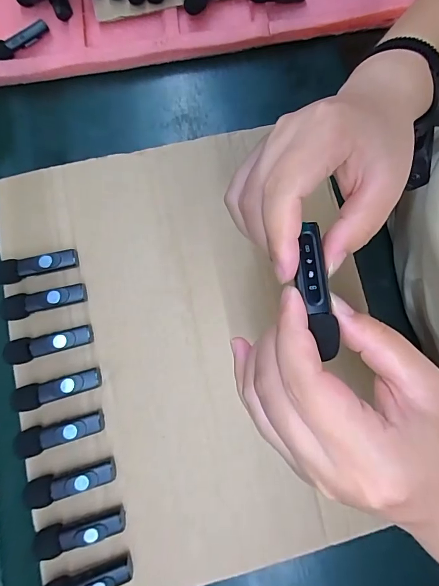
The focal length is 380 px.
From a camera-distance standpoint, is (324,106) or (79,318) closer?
(324,106)

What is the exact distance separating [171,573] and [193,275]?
22.2 cm

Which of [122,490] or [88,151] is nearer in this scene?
[122,490]

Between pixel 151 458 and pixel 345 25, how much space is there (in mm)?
454

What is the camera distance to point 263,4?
0.348 m

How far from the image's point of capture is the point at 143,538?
1.073 ft

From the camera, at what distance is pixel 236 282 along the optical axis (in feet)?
1.083

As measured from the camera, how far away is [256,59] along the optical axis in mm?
375

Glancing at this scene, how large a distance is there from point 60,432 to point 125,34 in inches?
14.55

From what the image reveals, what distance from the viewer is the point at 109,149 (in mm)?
381

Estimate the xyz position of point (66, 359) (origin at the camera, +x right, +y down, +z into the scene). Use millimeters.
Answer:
(-123, 49, 326)

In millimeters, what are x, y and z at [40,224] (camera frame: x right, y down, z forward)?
(-153, -62, 324)

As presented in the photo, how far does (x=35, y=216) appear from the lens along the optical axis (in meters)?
0.325

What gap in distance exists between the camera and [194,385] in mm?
331

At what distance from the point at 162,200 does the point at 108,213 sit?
4.8cm

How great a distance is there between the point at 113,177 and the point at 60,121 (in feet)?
0.353

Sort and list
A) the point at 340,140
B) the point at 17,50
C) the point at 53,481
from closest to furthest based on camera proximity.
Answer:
the point at 340,140, the point at 53,481, the point at 17,50

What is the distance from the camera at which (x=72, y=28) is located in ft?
1.151

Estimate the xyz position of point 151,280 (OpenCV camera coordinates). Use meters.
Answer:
(-0.059, -0.014, 0.336)

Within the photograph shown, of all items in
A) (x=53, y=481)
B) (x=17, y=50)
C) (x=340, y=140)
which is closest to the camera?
(x=340, y=140)

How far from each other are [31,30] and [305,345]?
1.323ft

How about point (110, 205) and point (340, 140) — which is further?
point (110, 205)

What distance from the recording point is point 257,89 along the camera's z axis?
14.78 inches
